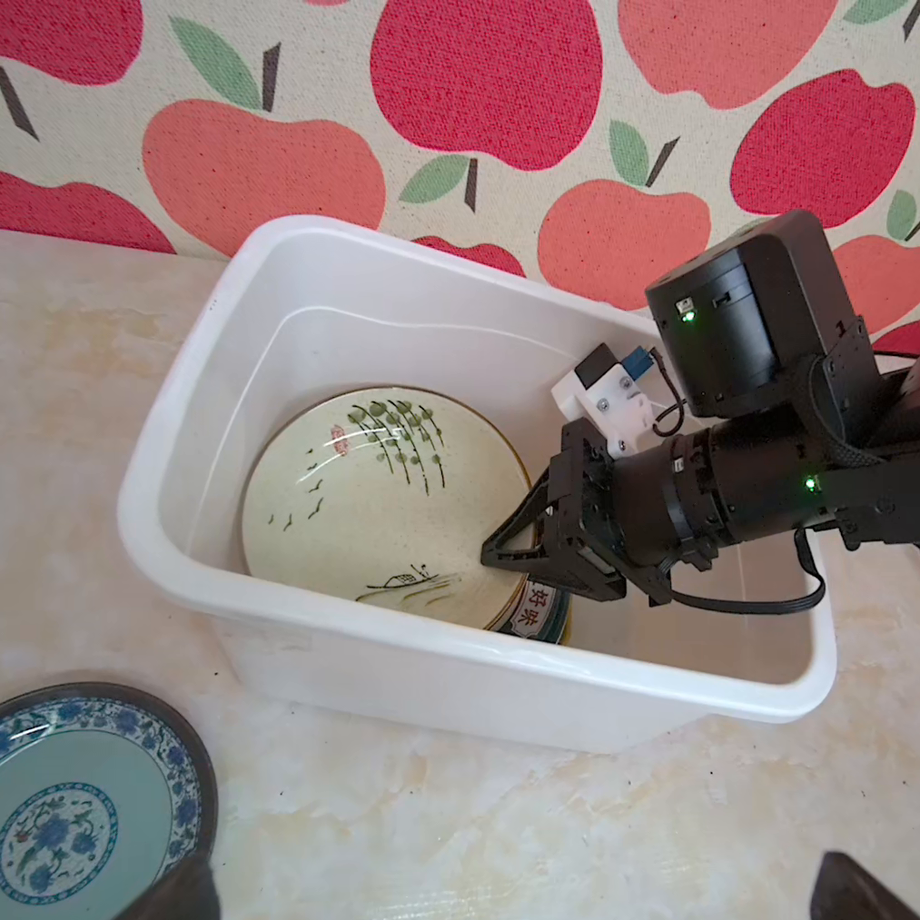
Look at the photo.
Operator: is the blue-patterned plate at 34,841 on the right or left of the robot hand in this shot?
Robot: Left.
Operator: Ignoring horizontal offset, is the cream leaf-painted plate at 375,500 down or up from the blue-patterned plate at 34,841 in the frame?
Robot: Up.
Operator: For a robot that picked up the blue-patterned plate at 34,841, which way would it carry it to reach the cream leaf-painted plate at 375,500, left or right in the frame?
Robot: Right.
